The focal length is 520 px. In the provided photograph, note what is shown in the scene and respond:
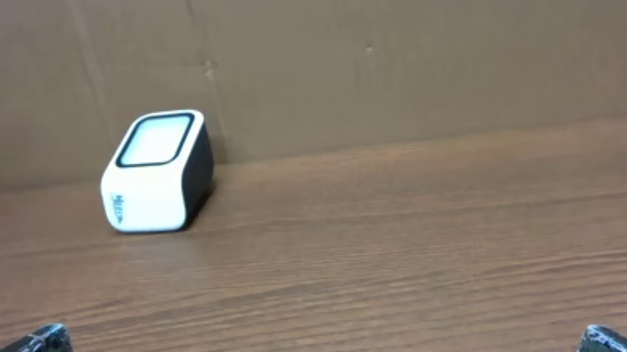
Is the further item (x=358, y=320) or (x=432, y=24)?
(x=432, y=24)

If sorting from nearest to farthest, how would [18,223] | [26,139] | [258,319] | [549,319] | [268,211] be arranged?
[549,319] < [258,319] < [268,211] < [18,223] < [26,139]

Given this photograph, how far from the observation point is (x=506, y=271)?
385mm

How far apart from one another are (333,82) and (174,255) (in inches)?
10.64

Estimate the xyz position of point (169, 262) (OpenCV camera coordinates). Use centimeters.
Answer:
(-13.1, 7.8, 47.6)

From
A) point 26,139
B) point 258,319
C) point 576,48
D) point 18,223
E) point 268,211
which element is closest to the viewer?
point 258,319

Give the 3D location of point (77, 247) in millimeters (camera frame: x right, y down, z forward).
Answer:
(-241, 73, 531)

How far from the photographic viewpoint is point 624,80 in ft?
1.899

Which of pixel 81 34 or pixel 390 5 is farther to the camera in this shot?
pixel 81 34

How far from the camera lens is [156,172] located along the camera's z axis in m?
0.508

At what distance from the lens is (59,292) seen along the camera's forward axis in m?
0.462

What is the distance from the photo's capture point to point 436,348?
33.1cm

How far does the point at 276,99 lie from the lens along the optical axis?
624mm

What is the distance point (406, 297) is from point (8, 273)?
0.388m

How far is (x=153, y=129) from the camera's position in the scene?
22.12 inches

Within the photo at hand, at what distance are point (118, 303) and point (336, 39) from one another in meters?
0.357

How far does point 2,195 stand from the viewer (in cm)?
69.1

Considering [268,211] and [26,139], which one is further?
[26,139]

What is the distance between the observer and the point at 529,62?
1.902 ft

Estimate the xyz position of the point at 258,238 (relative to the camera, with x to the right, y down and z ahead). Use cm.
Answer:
(-5.1, 5.8, 48.7)

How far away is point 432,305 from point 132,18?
0.462 metres

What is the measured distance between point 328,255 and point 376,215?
70 millimetres

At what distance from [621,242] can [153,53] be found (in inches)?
20.42
